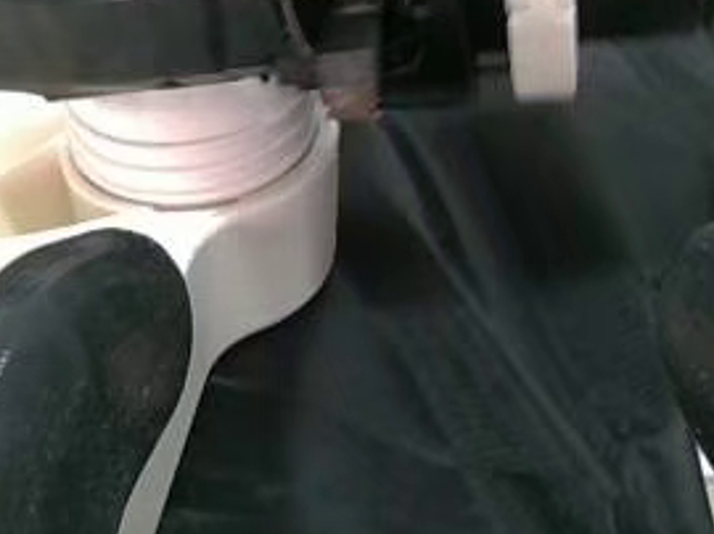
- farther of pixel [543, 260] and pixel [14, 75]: Pixel [543, 260].
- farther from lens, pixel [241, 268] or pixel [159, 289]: Pixel [241, 268].
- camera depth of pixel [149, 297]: 4 inches.
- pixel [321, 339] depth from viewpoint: 8 inches.
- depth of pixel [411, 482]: 7 inches.
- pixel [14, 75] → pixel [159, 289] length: 3 inches.
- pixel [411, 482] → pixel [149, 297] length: 4 inches.
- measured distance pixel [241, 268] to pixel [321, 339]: 1 inch.
